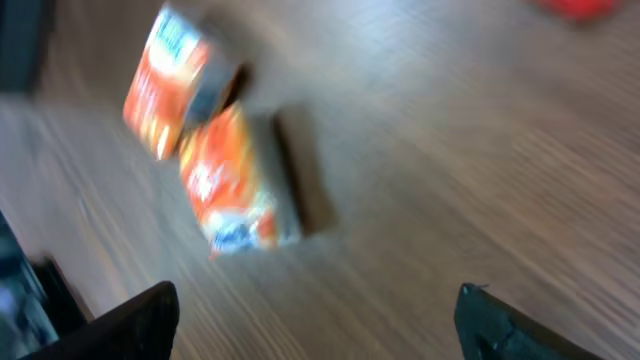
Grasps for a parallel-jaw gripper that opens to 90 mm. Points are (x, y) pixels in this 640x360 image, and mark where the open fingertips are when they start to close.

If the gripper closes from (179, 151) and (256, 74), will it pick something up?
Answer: No

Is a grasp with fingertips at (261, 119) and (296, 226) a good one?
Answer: No

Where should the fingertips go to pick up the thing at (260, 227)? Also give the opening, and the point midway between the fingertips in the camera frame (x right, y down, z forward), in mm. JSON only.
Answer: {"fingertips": [[246, 97], [257, 256]], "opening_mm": 90, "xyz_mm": [-36, 0, 182]}

